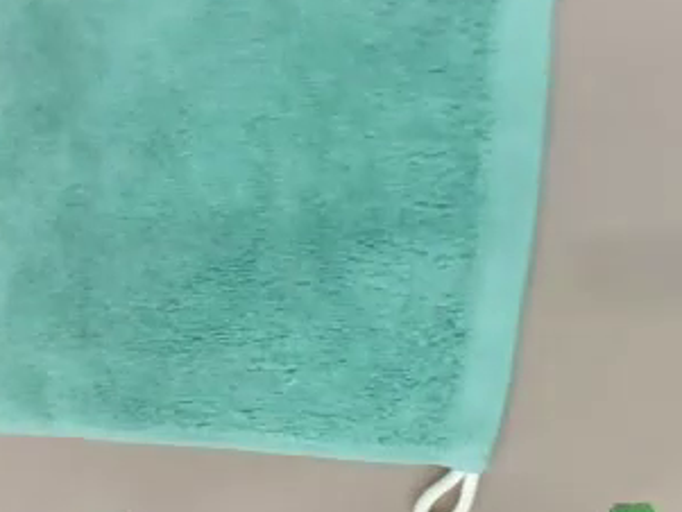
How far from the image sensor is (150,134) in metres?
0.275

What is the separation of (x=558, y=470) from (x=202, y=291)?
14.9 cm

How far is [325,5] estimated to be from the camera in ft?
0.862

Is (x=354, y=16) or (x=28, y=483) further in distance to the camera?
(x=28, y=483)

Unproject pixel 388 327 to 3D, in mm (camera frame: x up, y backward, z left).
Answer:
(-25, -288, -17)

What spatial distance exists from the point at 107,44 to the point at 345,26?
0.081 metres

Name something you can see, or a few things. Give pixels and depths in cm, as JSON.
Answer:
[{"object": "green towel", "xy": [128, 89], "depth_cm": 27.1}, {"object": "loop tag", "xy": [442, 504], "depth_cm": 30.5}]

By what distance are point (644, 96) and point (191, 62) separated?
0.504 ft

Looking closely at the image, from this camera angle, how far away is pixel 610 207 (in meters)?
0.275

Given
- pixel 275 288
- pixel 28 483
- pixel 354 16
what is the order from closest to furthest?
1. pixel 354 16
2. pixel 275 288
3. pixel 28 483

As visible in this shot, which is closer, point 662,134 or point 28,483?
point 662,134

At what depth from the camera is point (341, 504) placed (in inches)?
12.07

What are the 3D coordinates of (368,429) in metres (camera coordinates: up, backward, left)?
(-0.064, -0.298, -0.010)

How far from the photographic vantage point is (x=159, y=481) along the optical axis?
1.009 feet

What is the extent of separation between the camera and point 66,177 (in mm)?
279

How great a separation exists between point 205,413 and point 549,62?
0.175 meters

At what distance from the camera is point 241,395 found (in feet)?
0.975

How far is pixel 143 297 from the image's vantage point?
28.9cm
